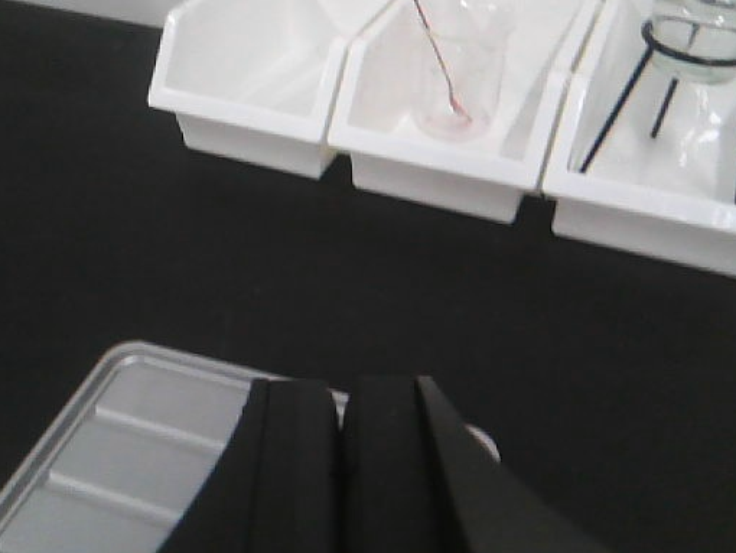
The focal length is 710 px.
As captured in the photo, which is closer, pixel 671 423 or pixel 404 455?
pixel 404 455

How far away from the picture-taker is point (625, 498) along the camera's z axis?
378mm

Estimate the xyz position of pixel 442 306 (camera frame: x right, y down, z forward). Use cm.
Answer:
(4.9, 2.0, 47.2)

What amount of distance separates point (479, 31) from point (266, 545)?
0.556 m

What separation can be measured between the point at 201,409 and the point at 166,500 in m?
0.055

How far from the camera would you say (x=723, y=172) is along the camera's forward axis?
571 mm

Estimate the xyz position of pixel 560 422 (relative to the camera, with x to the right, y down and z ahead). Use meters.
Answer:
(0.107, 0.081, 0.409)

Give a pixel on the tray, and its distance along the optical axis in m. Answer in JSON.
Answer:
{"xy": [97, 484], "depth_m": 0.370}

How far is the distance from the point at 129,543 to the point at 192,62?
0.378m

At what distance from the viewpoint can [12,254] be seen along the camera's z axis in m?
0.505

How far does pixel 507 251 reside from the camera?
1.685 ft

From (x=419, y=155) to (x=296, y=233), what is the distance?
106mm

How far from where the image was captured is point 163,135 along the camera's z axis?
0.622 meters

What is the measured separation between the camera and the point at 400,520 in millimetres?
84

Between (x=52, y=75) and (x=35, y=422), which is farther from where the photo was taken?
(x=52, y=75)

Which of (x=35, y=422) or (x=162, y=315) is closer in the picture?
(x=35, y=422)

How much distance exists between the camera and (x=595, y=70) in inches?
19.29

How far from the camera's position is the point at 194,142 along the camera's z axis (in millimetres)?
597
